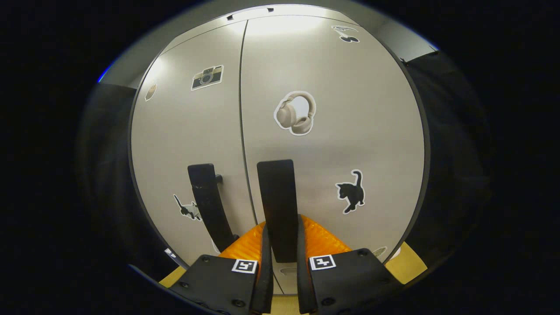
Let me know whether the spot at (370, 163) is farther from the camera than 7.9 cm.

Yep.

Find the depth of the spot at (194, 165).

Approx. 10.8 cm.

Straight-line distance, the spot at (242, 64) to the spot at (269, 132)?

Approx. 11.4 cm.

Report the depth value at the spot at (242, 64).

Approx. 13.6 cm.

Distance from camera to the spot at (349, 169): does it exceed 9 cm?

Yep.

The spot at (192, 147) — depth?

Approx. 14.9 cm.

